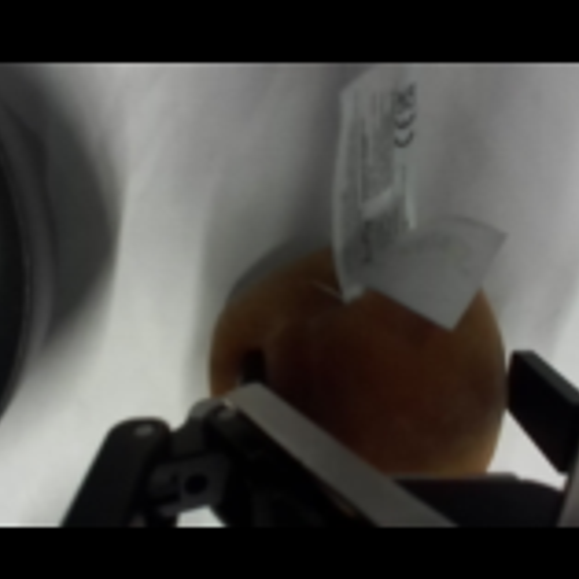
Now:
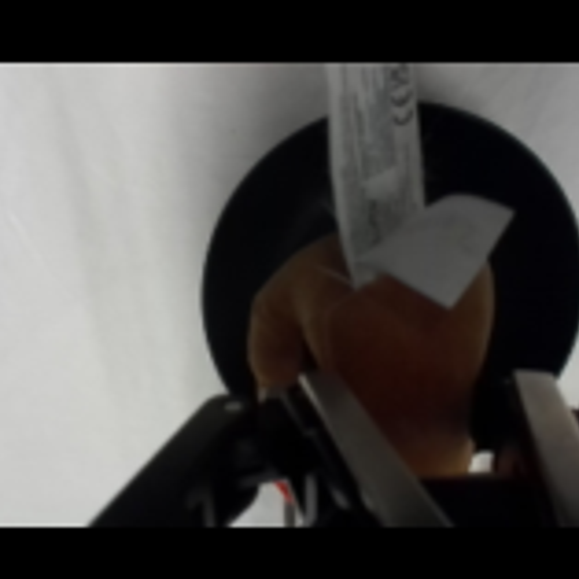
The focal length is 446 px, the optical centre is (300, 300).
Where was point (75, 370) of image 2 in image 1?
out of view
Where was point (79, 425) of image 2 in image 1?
out of view
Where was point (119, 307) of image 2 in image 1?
out of view
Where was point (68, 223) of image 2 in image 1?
out of view
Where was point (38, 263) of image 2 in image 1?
out of view
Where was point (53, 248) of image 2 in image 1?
out of view
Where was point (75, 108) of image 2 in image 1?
out of view
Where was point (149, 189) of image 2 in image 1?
out of view
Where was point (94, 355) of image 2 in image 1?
out of view
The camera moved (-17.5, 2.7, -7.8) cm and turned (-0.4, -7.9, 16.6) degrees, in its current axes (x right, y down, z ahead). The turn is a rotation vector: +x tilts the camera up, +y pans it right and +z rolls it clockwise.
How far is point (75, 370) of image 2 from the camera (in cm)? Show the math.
Match in image 1: out of view, so can't triangulate
Depth ≈ 27.4 cm
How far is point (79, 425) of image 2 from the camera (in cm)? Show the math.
Match in image 1: out of view, so can't triangulate
Depth ≈ 28.2 cm
